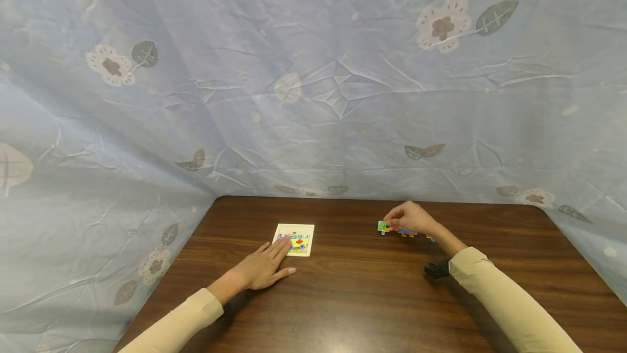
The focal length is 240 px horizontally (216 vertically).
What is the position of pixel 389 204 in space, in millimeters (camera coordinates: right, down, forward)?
(239, 101, 746)

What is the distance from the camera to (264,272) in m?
0.534

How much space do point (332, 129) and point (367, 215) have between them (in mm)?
323

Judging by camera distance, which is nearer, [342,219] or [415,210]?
[415,210]

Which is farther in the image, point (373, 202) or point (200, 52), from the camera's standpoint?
point (373, 202)

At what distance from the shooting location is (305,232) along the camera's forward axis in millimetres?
672

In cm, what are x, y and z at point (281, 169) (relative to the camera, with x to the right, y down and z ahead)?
(-9.4, -1.9, 68.2)

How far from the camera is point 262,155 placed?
64.5cm

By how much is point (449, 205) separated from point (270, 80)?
658 mm

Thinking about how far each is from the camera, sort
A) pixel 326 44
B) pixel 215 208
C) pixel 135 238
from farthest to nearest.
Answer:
pixel 215 208, pixel 135 238, pixel 326 44

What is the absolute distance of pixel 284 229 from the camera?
68.8 cm

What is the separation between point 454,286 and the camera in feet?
1.724

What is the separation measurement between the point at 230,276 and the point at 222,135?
0.369m

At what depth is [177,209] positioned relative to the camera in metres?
0.663

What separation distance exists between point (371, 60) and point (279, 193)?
521 millimetres

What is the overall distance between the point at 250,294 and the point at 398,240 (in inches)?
15.67

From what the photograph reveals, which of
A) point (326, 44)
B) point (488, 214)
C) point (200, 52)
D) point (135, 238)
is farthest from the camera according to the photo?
point (488, 214)

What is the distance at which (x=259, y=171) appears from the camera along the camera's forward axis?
2.312ft

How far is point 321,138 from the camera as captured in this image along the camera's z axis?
571 millimetres

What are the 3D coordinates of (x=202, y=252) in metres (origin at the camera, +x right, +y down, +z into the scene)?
(-0.304, 0.232, 0.648)

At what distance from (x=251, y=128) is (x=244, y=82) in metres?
0.122

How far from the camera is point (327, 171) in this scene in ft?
2.166

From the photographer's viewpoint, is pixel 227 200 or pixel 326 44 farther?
pixel 227 200
